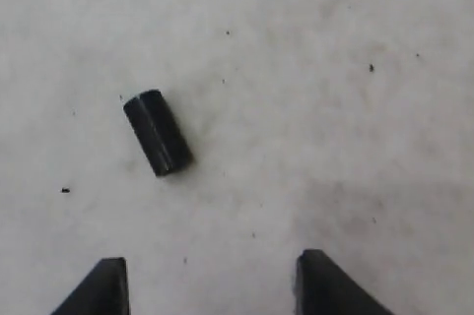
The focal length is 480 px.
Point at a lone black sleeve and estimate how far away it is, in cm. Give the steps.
Pixel: (157, 133)
Endpoints: (139, 94), (178, 172)
Span in pixels = sqrt((178 - 139)^2 + (172 - 94)^2) = 87 px
Physical span ≈ 4.0 cm
Distance = focal length * physical span / span in pixels = 480 * 4.0 / 87 = 22.1 cm
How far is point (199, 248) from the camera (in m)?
0.225
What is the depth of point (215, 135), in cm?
22.7
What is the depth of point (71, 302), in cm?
9.3
